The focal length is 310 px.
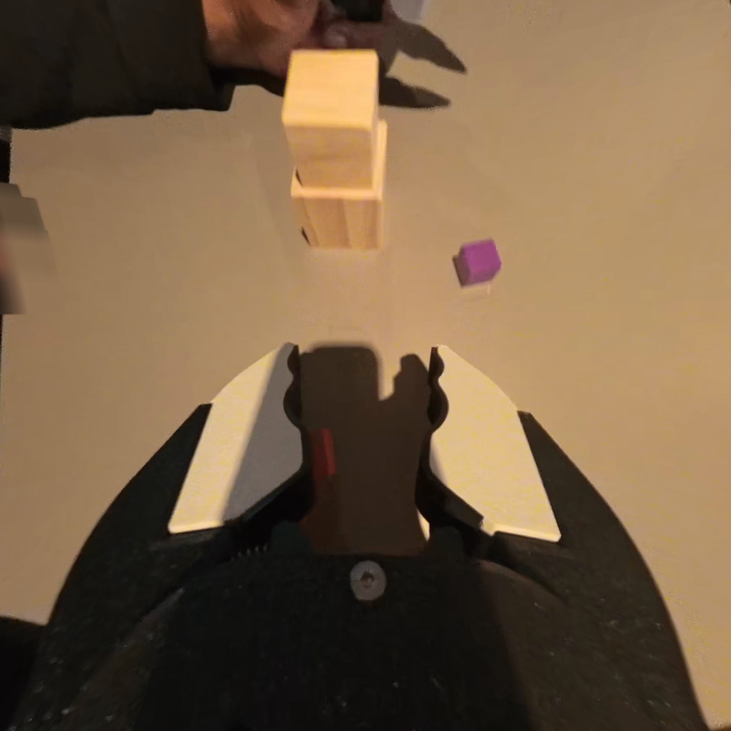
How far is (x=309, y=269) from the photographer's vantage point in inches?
8.46

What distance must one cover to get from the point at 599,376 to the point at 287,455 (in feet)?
0.663

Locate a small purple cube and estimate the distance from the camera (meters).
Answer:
(476, 261), 0.188 meters

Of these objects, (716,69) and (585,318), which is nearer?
(585,318)

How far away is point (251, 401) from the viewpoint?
90 mm

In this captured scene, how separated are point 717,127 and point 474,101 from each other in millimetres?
172

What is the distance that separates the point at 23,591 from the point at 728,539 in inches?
15.98

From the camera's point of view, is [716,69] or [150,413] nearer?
[150,413]

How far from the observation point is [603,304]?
0.199 m

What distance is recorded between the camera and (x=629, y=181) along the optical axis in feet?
0.706

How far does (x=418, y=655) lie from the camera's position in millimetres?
41

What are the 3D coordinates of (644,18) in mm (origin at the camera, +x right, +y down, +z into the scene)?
(218, -272, 240)

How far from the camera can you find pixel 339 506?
0.183 m

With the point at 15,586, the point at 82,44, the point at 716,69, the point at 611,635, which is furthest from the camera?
the point at 716,69

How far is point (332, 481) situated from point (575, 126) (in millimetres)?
305

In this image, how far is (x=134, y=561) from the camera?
0.177 feet

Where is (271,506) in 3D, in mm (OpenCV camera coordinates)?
(-20, 30, 66)

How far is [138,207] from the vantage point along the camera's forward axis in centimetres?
23.1
